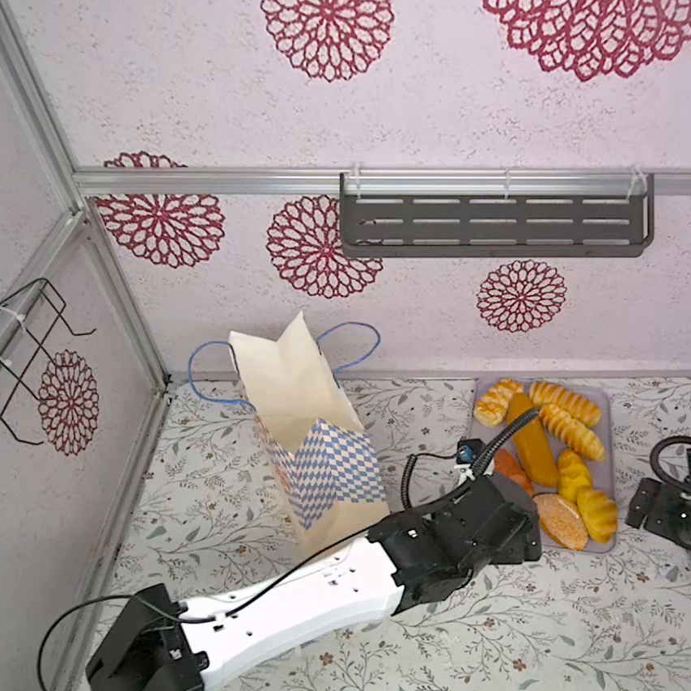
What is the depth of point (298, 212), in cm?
100.9
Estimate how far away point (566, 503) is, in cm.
98.2
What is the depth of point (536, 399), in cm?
116.0
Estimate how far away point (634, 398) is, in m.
1.209
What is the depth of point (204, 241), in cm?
104.4
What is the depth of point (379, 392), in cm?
121.8
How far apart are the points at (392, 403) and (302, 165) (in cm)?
46.0
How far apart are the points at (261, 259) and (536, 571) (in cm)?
71.8
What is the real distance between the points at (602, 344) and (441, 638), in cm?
69.8
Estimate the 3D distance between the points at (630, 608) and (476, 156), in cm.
73.7
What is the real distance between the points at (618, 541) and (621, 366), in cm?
44.5
